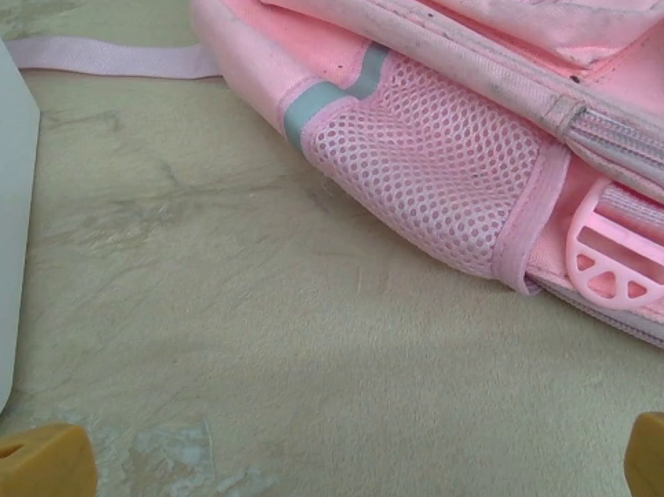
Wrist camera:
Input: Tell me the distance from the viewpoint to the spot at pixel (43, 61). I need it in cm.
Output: ~27.6 centimeters
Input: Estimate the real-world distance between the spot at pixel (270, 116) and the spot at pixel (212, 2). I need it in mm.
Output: ~54 millimeters
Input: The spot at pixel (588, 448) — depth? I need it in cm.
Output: ~14.5 centimeters
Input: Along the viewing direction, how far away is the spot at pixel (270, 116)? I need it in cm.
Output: ~19.4 centimeters
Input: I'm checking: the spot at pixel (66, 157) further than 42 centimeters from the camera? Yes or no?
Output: no
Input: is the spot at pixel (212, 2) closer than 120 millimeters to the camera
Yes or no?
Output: no
